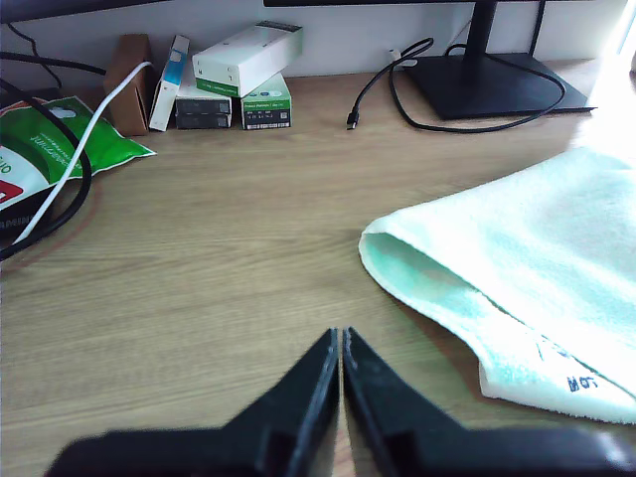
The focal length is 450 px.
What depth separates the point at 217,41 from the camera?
54.0 cm

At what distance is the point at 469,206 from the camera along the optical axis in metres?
0.344

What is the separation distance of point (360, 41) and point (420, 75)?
9.3cm

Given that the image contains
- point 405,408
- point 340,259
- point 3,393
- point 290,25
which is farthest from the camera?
point 290,25

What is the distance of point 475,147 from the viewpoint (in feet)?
1.405

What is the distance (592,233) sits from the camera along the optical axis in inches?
12.86

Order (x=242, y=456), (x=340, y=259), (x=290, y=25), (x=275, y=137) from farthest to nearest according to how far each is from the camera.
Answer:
1. (x=290, y=25)
2. (x=275, y=137)
3. (x=340, y=259)
4. (x=242, y=456)

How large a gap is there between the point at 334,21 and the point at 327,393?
1.775 ft

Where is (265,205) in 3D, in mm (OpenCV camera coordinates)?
(-48, -31, 361)

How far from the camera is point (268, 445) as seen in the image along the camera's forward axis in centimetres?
5.6

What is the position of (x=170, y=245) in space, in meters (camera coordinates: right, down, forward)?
(-0.111, 0.001, 0.324)

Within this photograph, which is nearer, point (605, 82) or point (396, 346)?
point (396, 346)

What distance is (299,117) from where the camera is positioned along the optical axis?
483 mm

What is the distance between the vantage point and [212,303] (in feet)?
0.925

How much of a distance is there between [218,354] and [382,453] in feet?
0.635

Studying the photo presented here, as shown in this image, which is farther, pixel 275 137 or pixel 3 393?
pixel 275 137

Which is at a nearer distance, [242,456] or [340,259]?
[242,456]

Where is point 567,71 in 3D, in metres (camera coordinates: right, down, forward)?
(0.311, -0.221, 0.578)

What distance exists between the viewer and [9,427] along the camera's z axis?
0.731ft

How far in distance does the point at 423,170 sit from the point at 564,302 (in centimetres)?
16.8

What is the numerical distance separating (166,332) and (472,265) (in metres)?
0.196

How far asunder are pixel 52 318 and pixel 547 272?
0.313 metres

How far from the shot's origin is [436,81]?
0.523 metres
